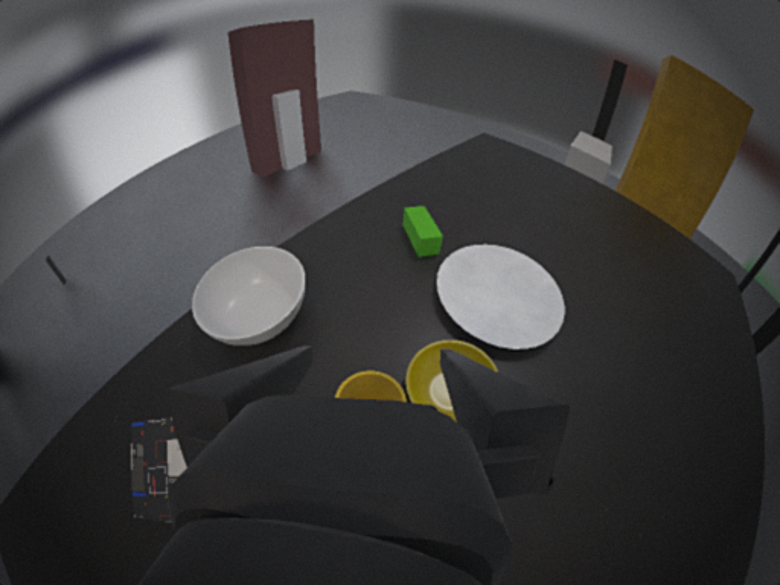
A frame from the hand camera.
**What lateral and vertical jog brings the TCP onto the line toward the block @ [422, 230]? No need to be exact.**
Right by 5 cm; up by 10 cm

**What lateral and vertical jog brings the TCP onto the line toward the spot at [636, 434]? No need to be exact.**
Right by 36 cm; down by 19 cm

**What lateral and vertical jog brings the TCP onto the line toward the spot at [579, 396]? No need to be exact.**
Right by 27 cm; down by 13 cm

